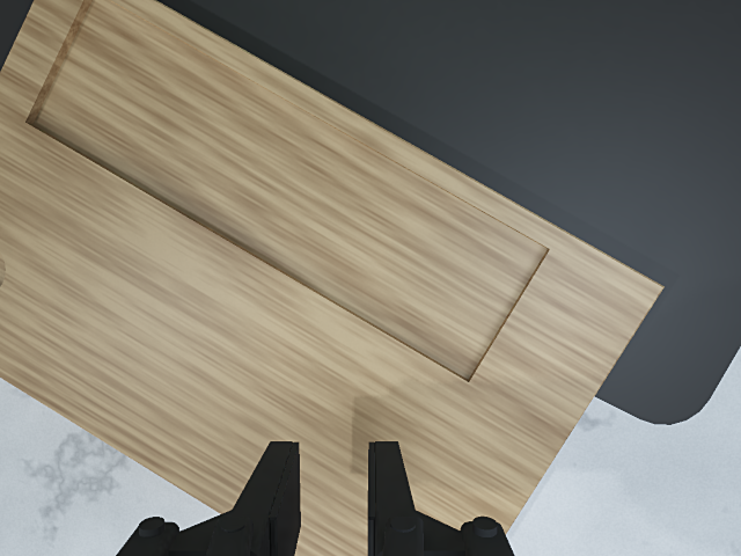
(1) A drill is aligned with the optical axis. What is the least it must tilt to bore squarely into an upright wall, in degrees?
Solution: 83 deg
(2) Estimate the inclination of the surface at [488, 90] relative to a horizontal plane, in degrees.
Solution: 0 deg
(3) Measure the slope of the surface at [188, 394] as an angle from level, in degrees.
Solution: 0 deg
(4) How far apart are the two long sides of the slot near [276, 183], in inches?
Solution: 2 inches
